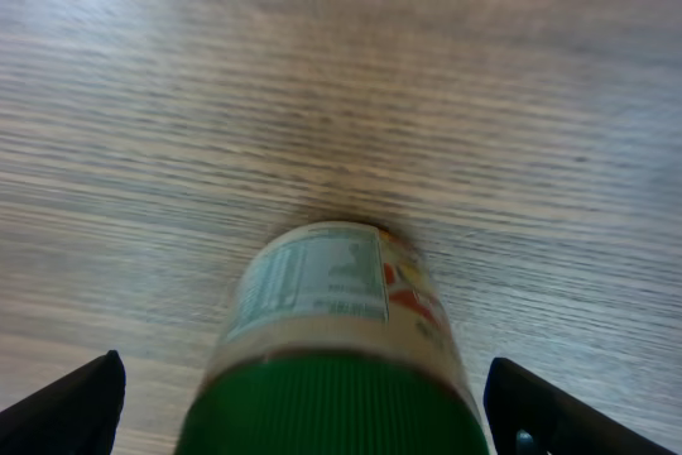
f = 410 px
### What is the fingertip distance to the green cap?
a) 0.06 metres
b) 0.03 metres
b)

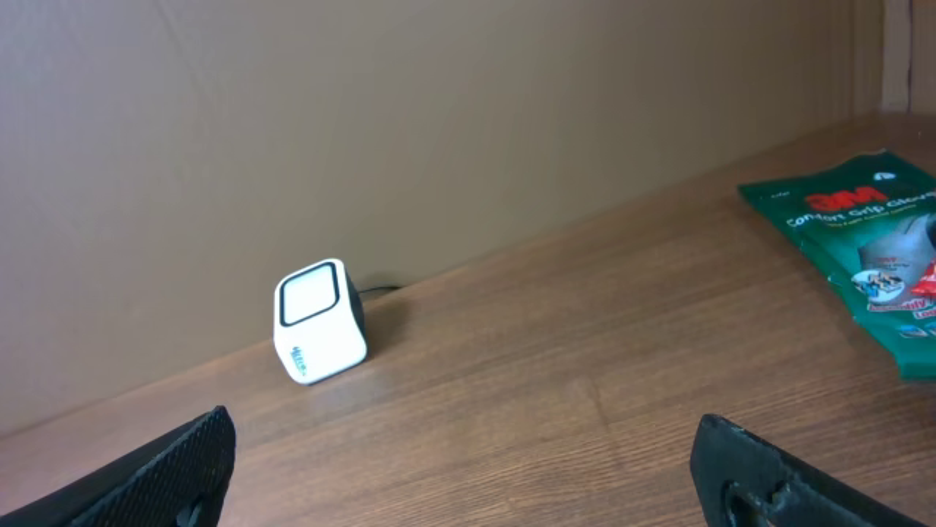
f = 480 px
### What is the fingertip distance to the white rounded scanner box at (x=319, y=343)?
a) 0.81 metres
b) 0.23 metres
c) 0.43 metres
c)

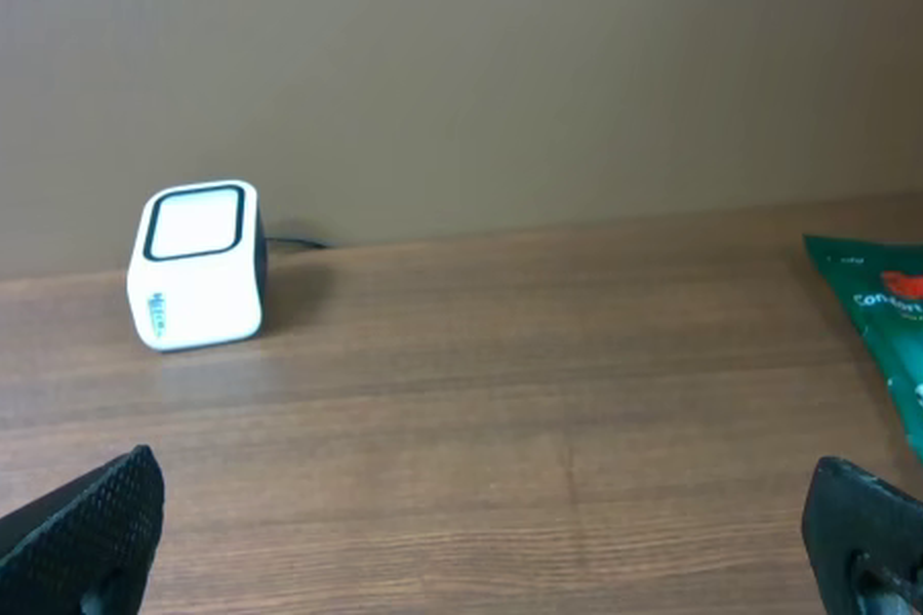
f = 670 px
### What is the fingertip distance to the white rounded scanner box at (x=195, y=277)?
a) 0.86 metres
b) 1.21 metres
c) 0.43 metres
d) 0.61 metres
c)

